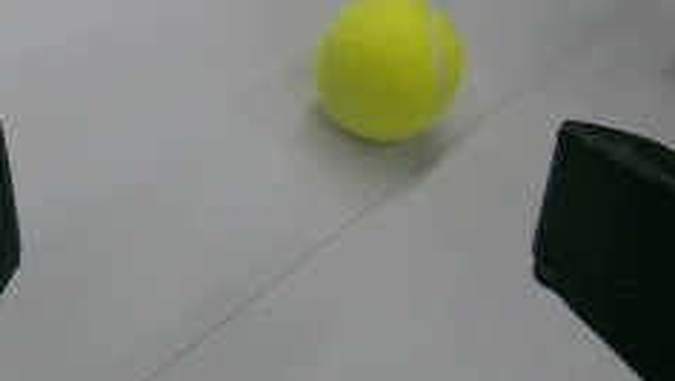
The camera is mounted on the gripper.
- Who's farther from the camera here, the surface at 90,70 or the surface at 344,313?
- the surface at 90,70
- depth check: the surface at 47,305 vs the surface at 593,222, which is farther
- the surface at 47,305
- What's the camera's distance to the surface at 507,7? No need to be exact. Don't use digits.
- forty-two centimetres
